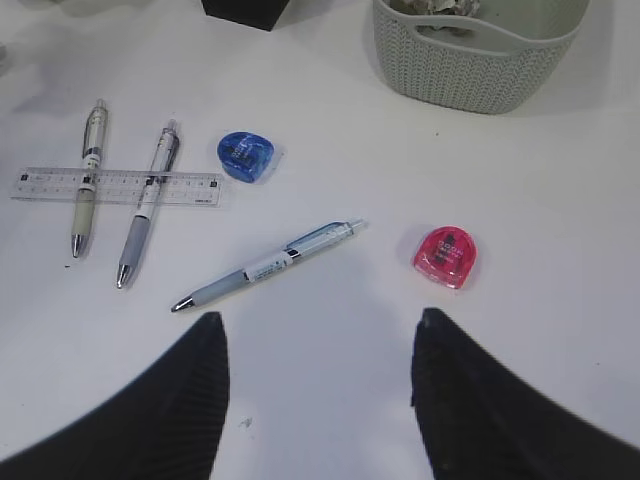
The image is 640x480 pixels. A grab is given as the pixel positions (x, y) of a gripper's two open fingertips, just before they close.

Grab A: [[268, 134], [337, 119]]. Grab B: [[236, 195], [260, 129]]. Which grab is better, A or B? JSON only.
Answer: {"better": "B", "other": "misses"}

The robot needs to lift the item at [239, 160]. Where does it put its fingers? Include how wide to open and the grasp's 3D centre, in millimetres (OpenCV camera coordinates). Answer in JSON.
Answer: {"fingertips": [[209, 170], [286, 147]], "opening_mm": 65, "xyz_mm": [-59, -51, 396]}

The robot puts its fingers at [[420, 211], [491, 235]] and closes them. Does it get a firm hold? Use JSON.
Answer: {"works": false, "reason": "slips"}

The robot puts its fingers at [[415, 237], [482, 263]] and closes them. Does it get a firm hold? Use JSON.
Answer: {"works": true}

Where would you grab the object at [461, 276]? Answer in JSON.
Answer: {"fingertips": [[406, 241], [485, 275]]}

